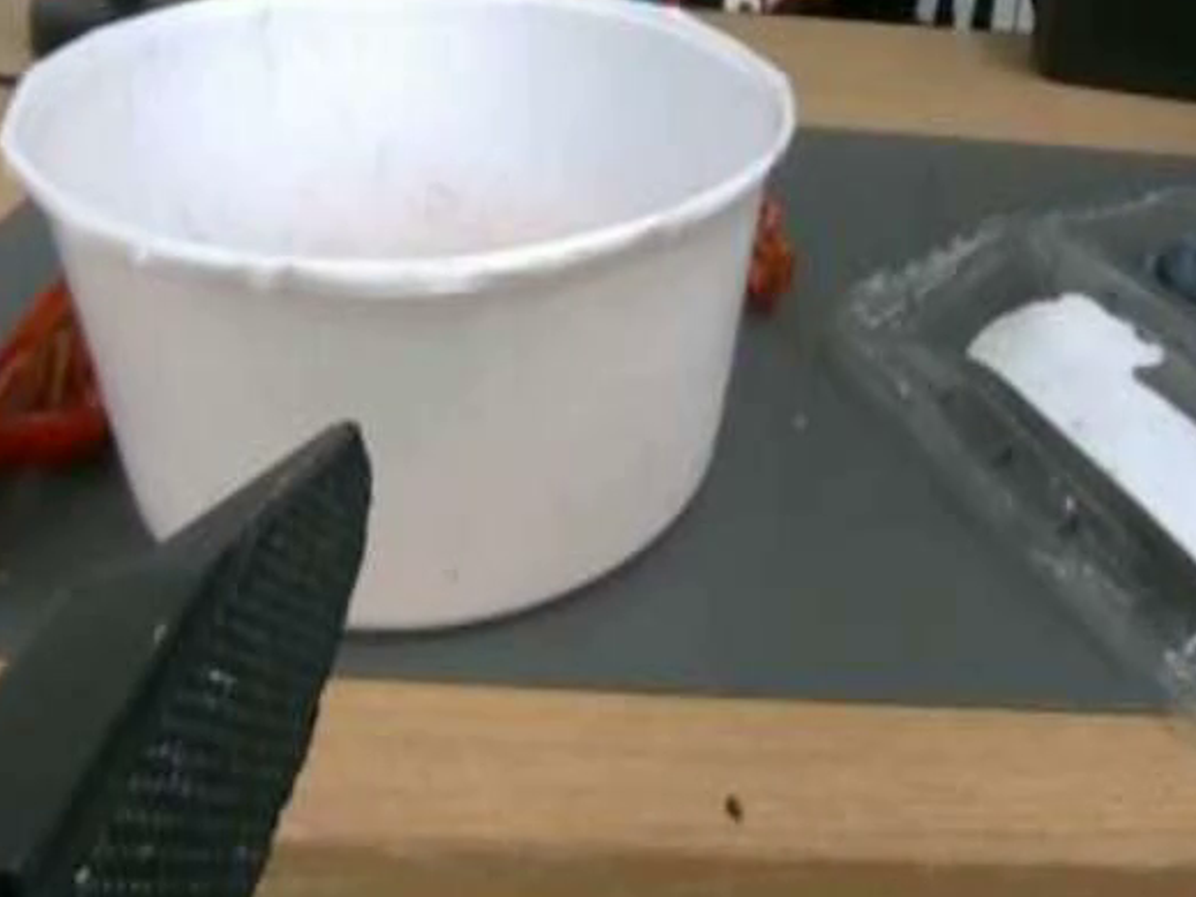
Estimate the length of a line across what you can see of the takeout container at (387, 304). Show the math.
Real span ≈ 17.0 cm
Opposite edges: (77, 304), (740, 304)
Apparent span = 740 − 77 = 663 px
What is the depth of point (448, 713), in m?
0.282
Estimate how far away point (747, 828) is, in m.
0.259
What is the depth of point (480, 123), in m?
0.447
